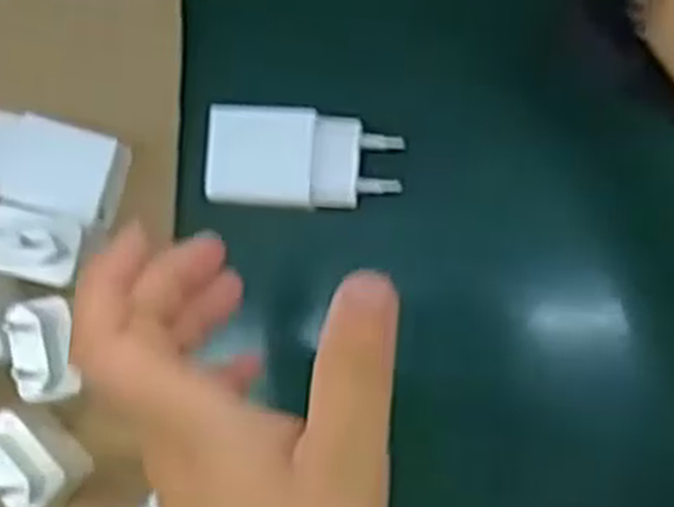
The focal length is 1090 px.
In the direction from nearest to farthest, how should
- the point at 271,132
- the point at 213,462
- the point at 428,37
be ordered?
the point at 213,462
the point at 271,132
the point at 428,37

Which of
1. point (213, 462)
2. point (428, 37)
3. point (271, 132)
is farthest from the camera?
point (428, 37)

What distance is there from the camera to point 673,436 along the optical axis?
0.518m

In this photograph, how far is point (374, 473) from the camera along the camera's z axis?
0.285 meters

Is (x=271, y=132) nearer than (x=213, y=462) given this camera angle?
No

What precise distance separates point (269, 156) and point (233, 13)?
71 millimetres

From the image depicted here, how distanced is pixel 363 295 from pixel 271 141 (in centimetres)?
17.4

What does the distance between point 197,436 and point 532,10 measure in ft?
0.956

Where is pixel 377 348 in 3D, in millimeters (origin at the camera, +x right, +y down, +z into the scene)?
(11, 25, 290)

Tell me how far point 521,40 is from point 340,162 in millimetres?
109

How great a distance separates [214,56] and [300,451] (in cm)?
24.4

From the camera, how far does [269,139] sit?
1.479 ft

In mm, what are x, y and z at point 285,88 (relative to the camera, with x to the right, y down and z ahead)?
(-23, -74, 491)

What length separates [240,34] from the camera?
479mm

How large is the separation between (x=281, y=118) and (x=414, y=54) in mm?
83

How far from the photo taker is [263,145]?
45.1 cm

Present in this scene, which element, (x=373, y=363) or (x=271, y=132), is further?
(x=271, y=132)

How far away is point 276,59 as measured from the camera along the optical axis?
19.14 inches

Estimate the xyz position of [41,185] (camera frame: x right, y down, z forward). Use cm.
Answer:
(-12.4, -2.9, 45.1)

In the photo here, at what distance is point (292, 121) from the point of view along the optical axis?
0.450 m

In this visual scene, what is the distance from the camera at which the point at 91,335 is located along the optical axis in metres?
0.286

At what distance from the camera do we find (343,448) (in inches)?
11.11
